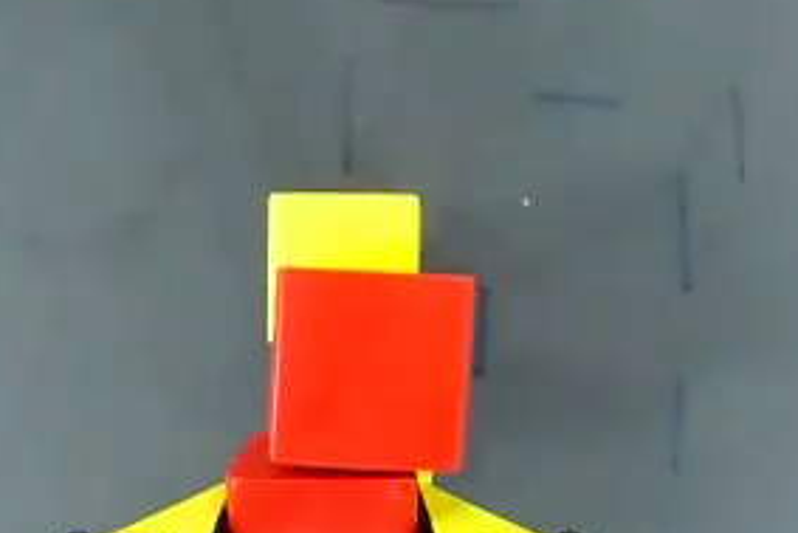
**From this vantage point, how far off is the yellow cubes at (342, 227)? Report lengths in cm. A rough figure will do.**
12 centimeters

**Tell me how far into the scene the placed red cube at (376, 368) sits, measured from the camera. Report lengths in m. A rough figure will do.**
0.08 meters

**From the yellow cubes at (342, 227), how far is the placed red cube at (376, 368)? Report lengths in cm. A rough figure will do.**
4 centimeters

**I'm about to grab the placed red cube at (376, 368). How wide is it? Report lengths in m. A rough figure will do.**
0.03 meters

